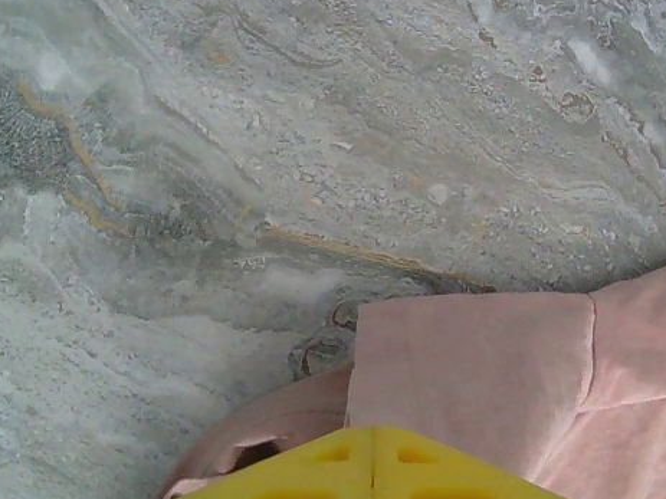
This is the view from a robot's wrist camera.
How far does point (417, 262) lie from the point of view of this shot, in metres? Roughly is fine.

Roughly 0.28 m from the viewpoint.

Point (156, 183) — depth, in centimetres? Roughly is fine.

It's 24 cm away.

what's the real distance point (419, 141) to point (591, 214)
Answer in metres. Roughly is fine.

Approximately 0.11 m.

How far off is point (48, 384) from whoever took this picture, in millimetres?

Roughly 240 mm.

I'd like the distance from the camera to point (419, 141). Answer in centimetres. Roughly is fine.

About 27 cm from the camera.

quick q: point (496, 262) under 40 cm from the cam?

yes

